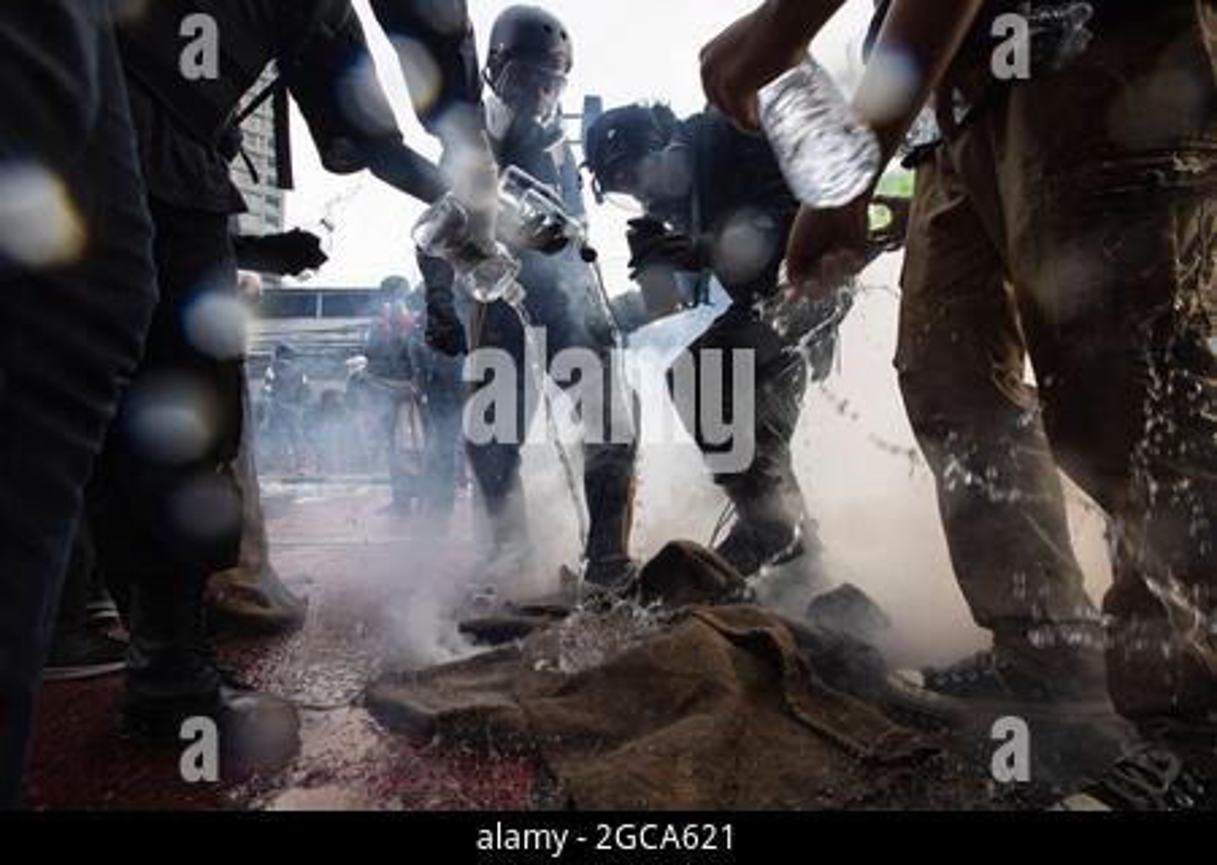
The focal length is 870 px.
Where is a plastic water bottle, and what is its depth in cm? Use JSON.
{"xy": [818, 139], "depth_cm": 85.5}
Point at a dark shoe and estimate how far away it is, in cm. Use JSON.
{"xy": [999, 687], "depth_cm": 114.1}
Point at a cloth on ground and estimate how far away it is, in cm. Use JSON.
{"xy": [672, 717], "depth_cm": 106.6}
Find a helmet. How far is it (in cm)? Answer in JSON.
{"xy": [626, 141], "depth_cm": 224.7}
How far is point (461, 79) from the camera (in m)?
1.54
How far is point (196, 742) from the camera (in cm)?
101.6
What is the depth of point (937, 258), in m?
1.24
